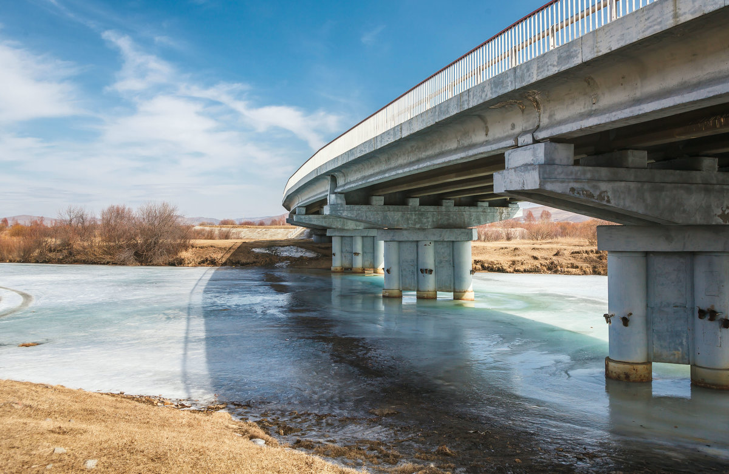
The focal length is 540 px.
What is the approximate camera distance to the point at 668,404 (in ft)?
29.5

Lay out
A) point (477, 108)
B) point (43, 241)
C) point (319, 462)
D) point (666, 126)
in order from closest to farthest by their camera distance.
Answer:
point (319, 462) < point (666, 126) < point (477, 108) < point (43, 241)

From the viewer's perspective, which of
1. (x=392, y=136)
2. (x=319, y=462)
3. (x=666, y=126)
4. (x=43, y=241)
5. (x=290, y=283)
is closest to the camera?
(x=319, y=462)

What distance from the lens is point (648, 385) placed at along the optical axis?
10.1m

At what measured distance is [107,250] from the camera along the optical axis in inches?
2131

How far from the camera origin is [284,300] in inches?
968

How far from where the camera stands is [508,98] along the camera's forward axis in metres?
10.5

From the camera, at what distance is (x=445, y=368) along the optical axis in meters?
11.8

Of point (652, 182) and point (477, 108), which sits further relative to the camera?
point (477, 108)

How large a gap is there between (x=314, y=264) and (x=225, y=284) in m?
17.8

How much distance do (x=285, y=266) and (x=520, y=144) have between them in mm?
39091

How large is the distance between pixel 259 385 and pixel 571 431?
5523mm

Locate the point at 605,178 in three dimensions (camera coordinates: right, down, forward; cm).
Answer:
(434, -106, 962)

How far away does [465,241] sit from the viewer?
23625mm

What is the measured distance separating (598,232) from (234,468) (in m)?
8.52

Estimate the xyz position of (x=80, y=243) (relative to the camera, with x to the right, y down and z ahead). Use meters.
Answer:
(-29.74, 0.70, 56.12)

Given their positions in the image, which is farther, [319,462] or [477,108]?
[477,108]

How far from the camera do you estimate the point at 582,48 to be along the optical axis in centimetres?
820

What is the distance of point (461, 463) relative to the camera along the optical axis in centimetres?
640

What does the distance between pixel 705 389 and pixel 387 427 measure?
6.12 m

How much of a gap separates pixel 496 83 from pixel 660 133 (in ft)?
10.1

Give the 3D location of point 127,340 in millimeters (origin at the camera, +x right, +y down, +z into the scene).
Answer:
(-6412, 2815, 14523)

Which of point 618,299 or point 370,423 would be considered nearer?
point 370,423
